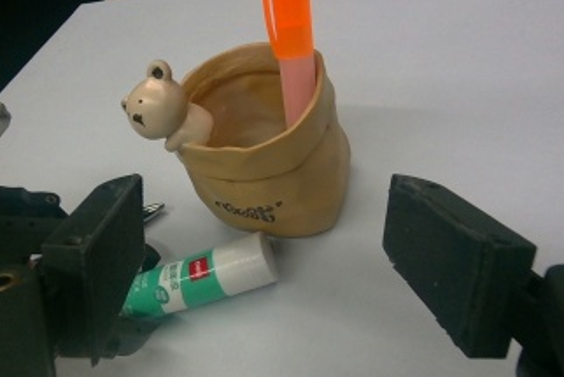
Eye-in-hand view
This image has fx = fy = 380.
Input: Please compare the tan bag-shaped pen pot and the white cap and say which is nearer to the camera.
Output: tan bag-shaped pen pot
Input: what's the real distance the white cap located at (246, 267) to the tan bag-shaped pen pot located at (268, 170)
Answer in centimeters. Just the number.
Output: 5.2
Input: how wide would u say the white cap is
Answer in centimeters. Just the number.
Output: 2.8
